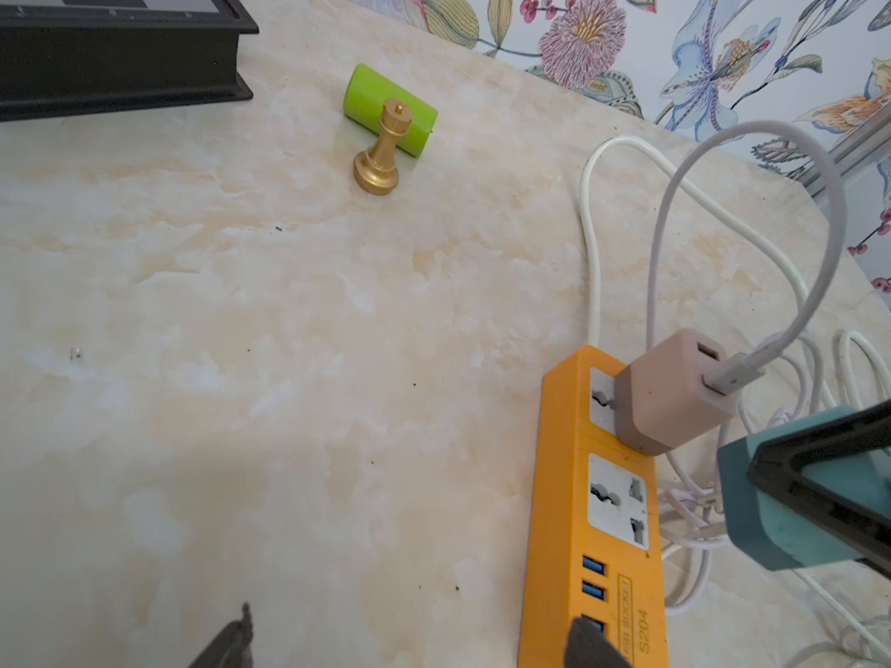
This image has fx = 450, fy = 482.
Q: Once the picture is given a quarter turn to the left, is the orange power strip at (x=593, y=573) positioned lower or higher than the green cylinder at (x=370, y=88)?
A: Higher.
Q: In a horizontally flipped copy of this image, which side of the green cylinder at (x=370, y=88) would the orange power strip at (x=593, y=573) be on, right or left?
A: Left.
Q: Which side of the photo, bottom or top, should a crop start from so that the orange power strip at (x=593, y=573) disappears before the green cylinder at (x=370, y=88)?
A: Bottom.
